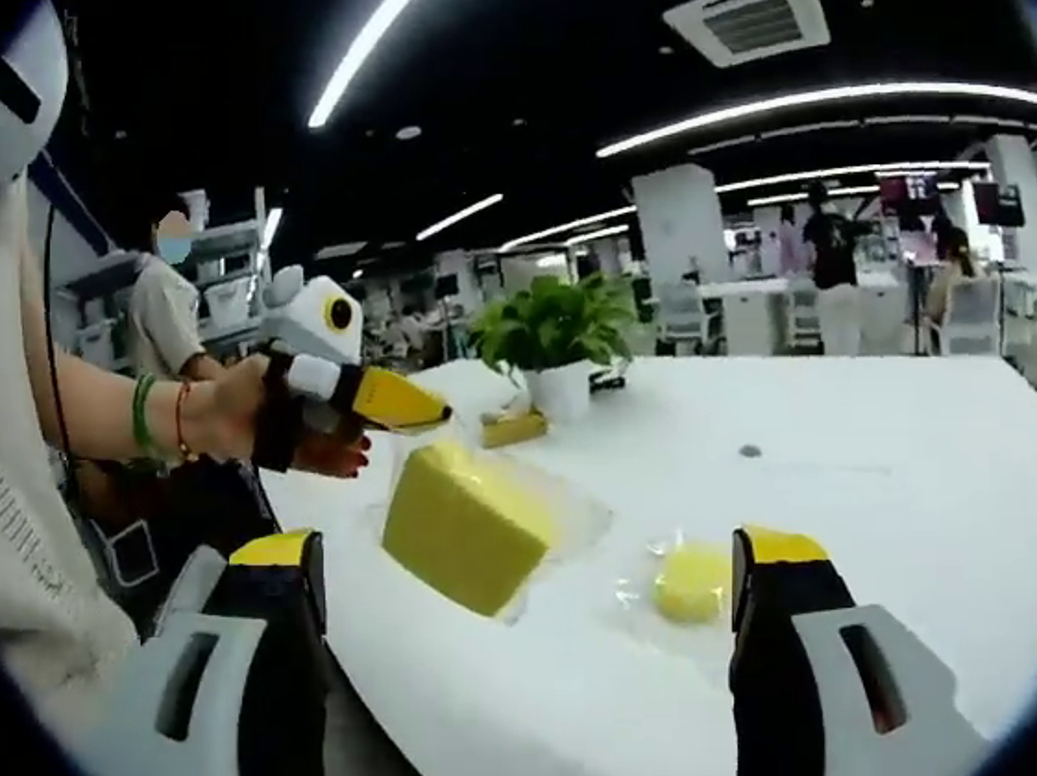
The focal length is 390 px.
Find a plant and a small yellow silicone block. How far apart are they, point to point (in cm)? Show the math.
Plant: at (555, 324), depth ≈ 79.7 cm
Small yellow silicone block: at (470, 529), depth ≈ 18.2 cm
Difference in the image plane ≈ 18.7 cm
Depth difference = 79.7 - 18.2 = 61.5 cm
Straight-line distance = sqrt(difference in the image plane^2 + depth difference^2) = sqrt(18.7^2 + 61.5^2) = 64.3 cm
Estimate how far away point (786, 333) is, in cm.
277.9
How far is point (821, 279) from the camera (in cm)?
211.2
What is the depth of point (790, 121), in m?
3.37
